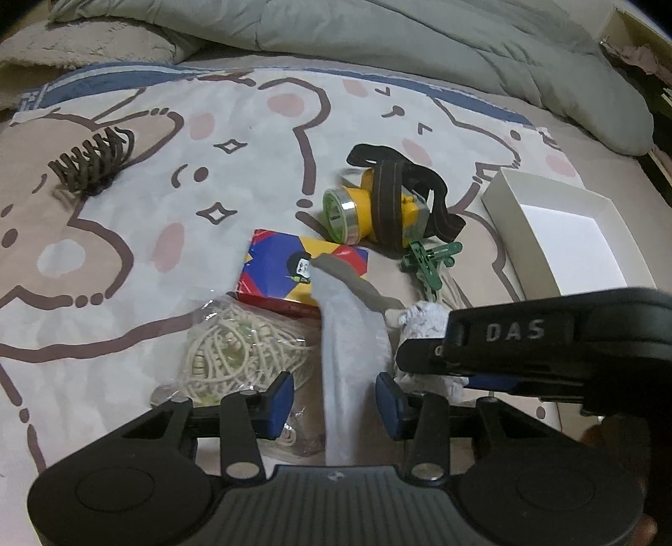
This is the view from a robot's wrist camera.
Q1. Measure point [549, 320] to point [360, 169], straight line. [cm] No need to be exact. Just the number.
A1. 28

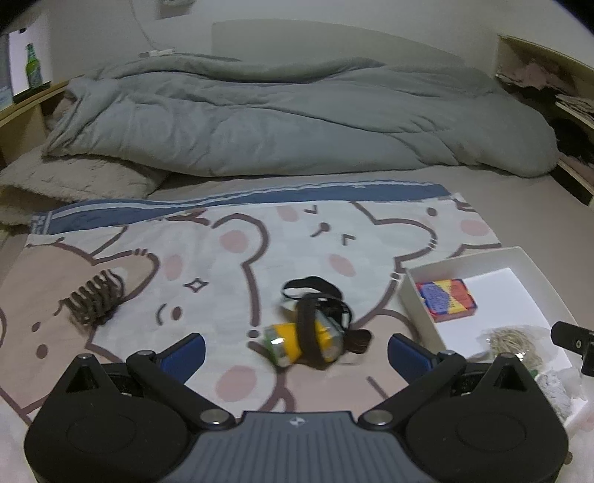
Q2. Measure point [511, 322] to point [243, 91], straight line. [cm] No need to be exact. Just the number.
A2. 79

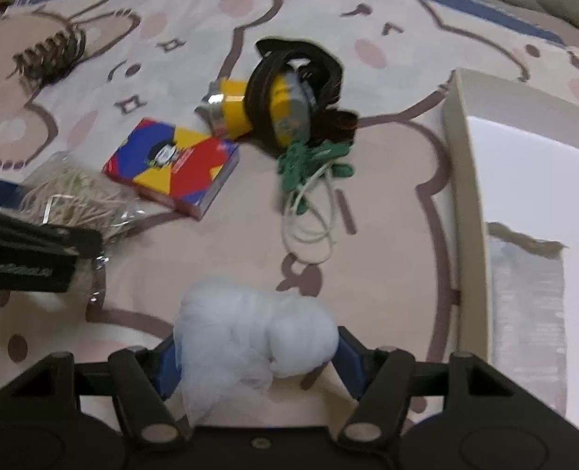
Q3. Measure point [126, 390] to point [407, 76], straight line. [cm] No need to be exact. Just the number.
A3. 34

